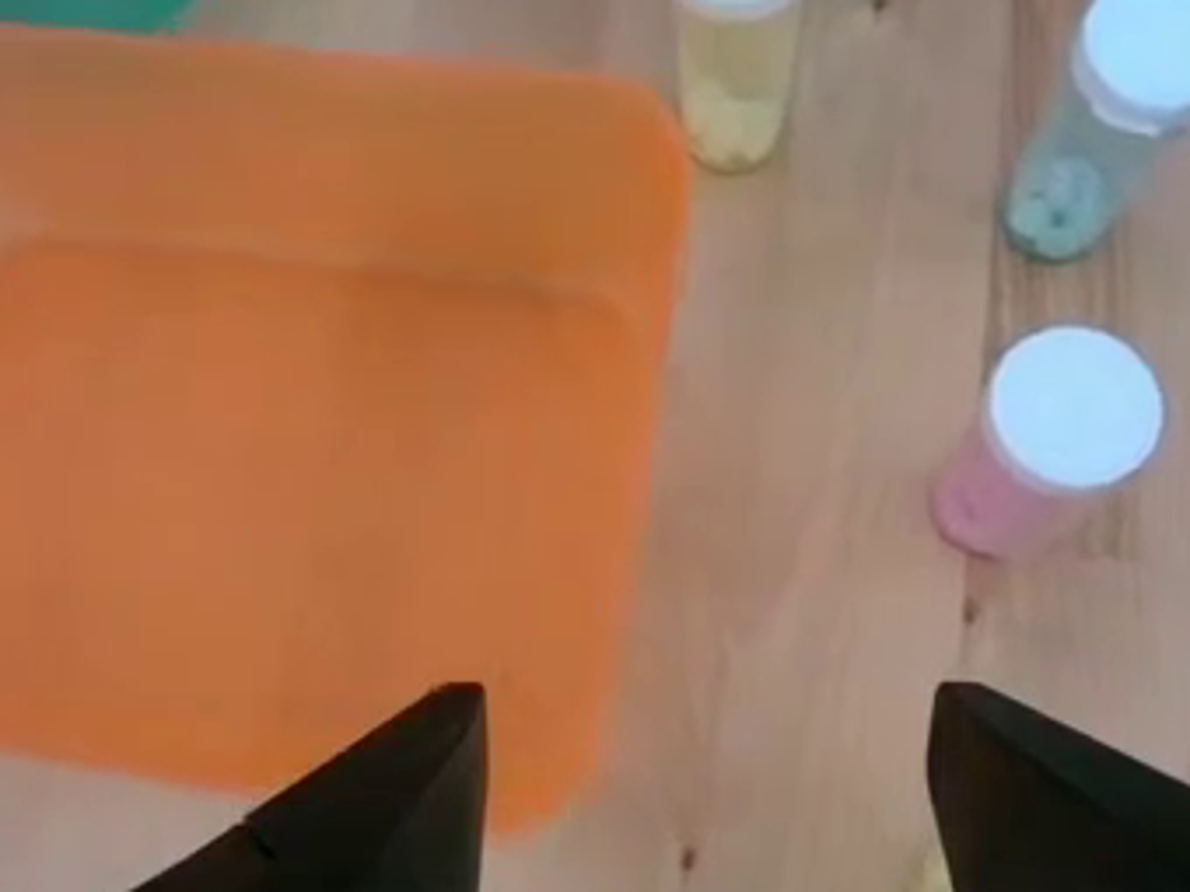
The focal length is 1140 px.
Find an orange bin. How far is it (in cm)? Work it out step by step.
Location: (134, 435)
Edges: (52, 756), (161, 40)
Size in the image = √((161 - 52)² + (756 - 40)²) = 724 px
Real size ≈ 14.8 cm
Distance = focal length × real size / size in the image = 1140 × 14.8 / 724 = 23.3 cm
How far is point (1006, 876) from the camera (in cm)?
8.8
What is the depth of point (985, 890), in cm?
9.2
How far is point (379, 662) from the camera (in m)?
0.24
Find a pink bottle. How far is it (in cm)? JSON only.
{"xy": [1051, 439], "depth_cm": 17.7}
